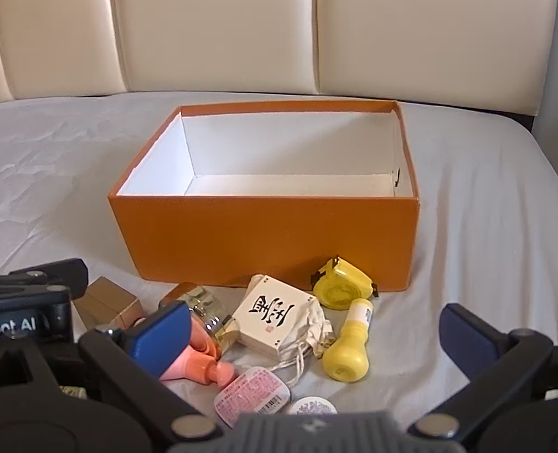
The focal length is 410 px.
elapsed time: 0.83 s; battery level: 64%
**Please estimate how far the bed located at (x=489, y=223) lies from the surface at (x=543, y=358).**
The surface at (x=543, y=358) lies at a distance from the bed located at (x=489, y=223) of about 435 millimeters.

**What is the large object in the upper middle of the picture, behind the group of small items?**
It is an open, empty box with an orange exterior and a white interior.

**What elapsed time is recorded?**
The recorded elapsed time is 0.83 s.

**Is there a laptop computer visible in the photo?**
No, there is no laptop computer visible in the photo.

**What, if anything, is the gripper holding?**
Nothing; it appears empty.

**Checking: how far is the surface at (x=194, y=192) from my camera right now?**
Looking through the camera, the surface at (x=194, y=192) is about 561 millimeters away.

